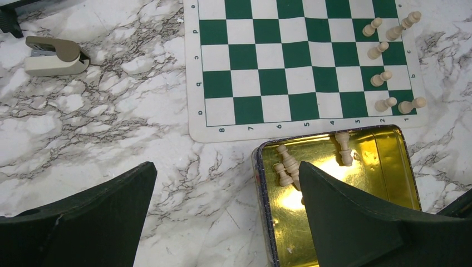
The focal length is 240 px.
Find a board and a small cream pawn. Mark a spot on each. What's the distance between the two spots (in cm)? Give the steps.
Board: pixel (282, 69), depth ≈ 32.7 cm
Small cream pawn: pixel (374, 52), depth ≈ 33.6 cm
Difference in the image plane ≈ 13.4 cm
Depth difference = 33.6 - 32.7 = 0.9 cm
Total distance = √(difference in the image plane² + depth difference²) = √(13.4² + 0.9²) = 13.4 cm
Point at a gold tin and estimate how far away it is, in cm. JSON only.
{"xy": [379, 173], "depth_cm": 31.5}
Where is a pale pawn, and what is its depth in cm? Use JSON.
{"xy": [370, 27], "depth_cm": 33.8}
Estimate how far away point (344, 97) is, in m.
0.330
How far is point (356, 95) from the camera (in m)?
0.332
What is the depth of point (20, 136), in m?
0.283
